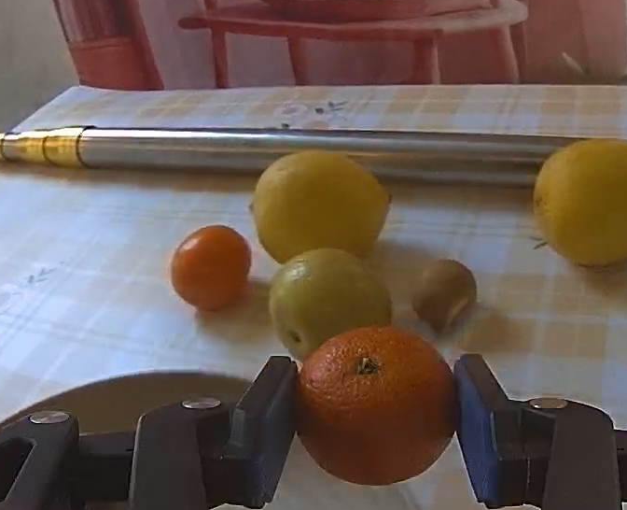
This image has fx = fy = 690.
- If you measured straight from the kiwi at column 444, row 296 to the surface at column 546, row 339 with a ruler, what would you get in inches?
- The distance is about 1.7 in.
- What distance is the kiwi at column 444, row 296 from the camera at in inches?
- Roughly 10.8 in from the viewpoint.
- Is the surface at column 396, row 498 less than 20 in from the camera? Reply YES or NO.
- YES
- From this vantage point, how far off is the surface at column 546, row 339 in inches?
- It's 10.4 in away.
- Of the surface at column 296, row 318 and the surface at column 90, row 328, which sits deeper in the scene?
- Looks like the surface at column 90, row 328.
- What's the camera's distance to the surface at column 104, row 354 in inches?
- Around 12.5 in.
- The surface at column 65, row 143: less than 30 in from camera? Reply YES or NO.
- YES
